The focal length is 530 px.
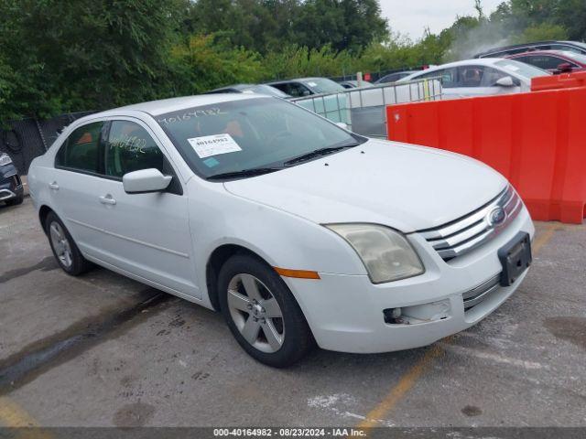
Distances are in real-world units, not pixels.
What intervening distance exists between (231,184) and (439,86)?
7.52 m

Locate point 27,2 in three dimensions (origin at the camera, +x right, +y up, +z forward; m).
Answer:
(-7.12, 5.84, 14.34)

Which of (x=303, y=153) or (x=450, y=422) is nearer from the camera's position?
(x=450, y=422)

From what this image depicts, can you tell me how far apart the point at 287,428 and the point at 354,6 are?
54.5 metres

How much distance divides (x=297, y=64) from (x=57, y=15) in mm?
16619

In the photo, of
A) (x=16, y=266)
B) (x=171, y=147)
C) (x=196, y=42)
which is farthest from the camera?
(x=196, y=42)

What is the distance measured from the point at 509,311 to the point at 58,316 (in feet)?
11.3

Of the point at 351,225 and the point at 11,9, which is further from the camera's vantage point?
the point at 11,9

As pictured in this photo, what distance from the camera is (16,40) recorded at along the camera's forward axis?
1456 centimetres

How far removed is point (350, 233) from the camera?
2.68m

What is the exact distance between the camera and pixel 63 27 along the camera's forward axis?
1461 cm

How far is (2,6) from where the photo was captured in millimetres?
14352

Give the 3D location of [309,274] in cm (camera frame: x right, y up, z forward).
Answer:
(8, -28, 270)

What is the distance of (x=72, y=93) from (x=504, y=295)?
15273 millimetres

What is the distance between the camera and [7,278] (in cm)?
549

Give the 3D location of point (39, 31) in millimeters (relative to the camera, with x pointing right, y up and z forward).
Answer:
(-7020, 5217, 14797)

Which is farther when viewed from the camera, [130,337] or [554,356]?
[130,337]

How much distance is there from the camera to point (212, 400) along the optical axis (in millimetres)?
2967

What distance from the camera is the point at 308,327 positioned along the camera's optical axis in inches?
114

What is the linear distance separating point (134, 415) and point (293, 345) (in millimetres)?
954

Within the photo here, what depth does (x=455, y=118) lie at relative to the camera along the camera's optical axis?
570 cm

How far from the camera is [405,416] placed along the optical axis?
2633 millimetres

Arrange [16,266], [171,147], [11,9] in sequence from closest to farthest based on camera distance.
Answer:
[171,147] → [16,266] → [11,9]
